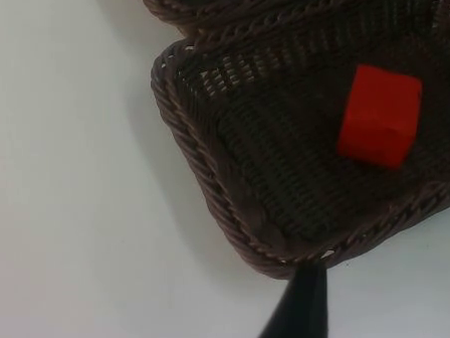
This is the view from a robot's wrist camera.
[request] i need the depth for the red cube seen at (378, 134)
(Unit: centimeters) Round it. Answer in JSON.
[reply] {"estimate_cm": 43}
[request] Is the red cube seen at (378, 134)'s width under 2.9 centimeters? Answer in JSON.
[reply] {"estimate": false}
